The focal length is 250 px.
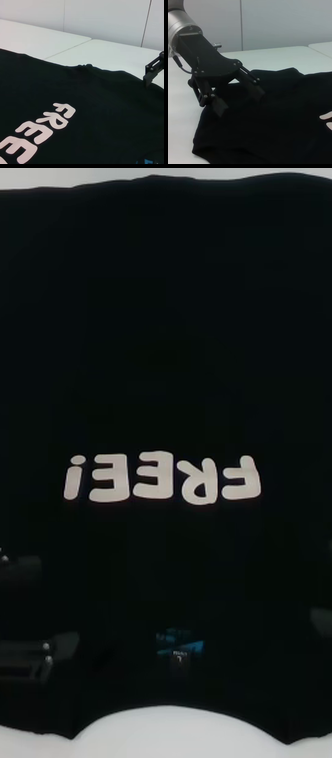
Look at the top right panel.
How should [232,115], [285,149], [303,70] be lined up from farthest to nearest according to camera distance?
[303,70]
[232,115]
[285,149]

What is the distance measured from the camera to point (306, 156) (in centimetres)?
32.3

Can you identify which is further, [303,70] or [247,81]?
[303,70]

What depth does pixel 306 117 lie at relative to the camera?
410 millimetres

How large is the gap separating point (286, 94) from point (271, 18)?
421mm

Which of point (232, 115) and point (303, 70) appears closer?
point (232, 115)

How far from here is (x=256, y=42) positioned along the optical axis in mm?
855

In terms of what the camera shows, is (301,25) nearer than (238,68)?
No

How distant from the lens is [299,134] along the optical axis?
367 mm

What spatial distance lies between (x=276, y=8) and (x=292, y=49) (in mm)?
147

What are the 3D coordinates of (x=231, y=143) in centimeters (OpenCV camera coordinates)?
(-2.5, 8.6, 35.1)

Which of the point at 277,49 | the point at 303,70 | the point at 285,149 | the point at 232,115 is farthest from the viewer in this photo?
the point at 277,49

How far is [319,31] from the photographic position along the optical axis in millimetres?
882

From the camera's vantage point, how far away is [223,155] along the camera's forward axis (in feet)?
1.082

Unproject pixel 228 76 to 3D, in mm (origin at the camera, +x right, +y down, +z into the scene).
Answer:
(-31, -7, 363)

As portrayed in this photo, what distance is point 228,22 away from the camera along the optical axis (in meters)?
0.809

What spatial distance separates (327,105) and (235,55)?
37.5 cm

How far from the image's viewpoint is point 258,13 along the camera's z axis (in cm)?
81.4

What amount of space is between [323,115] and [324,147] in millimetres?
83

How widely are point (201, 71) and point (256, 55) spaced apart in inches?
16.06

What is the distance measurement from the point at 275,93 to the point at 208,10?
16.52 inches

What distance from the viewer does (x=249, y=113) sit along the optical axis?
42.3 centimetres

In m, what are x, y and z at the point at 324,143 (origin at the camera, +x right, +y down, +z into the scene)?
(0.106, 0.087, 0.348)
